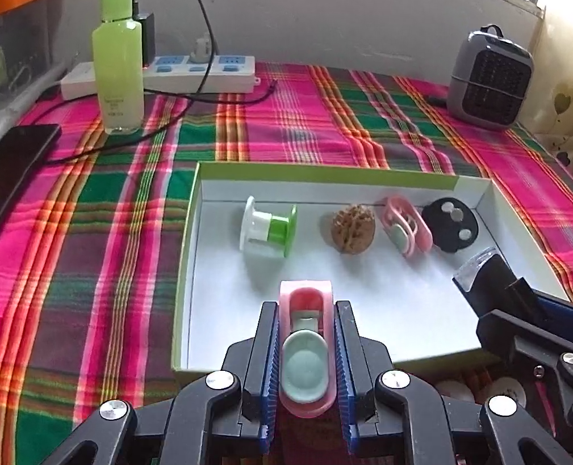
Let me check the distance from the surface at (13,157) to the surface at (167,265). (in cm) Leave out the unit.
20.6
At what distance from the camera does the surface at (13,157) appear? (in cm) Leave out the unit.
25.1
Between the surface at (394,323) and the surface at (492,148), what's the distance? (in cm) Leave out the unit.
32.3
